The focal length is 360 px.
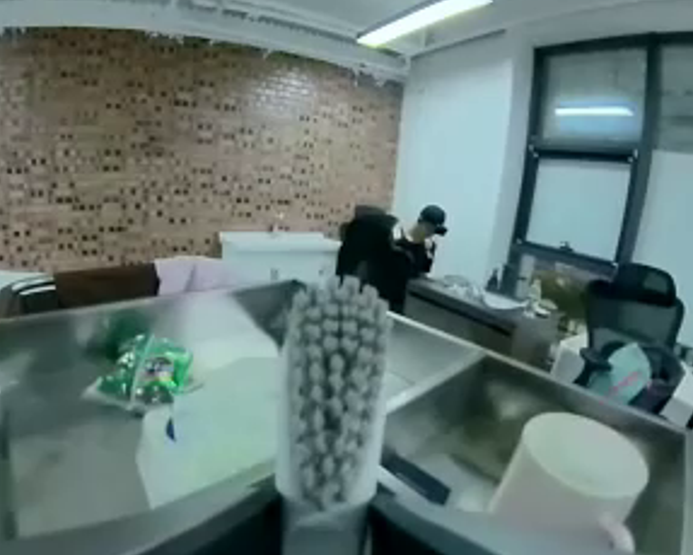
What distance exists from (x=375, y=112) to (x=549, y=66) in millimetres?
1718

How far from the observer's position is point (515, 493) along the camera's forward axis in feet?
0.633

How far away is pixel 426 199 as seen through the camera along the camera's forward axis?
347.2 centimetres

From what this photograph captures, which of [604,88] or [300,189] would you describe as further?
[300,189]

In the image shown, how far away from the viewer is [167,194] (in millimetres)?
2976

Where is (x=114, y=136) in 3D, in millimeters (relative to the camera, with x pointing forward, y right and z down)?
(2637, -1899, -1208)

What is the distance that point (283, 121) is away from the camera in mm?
3292

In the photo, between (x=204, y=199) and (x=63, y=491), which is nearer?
(x=63, y=491)

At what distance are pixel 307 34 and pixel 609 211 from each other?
2.908 m

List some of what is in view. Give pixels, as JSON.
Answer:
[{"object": "toothbrush", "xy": [329, 380]}]

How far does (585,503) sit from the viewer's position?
15.4 centimetres

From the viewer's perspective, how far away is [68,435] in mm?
282

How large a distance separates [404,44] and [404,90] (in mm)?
558

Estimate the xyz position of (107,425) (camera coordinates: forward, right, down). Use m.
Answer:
(0.307, -0.240, 0.147)

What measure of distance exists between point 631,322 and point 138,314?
192.7cm

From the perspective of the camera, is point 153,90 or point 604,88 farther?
point 153,90

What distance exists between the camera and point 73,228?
264.4 centimetres

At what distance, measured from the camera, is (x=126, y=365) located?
36.2 cm
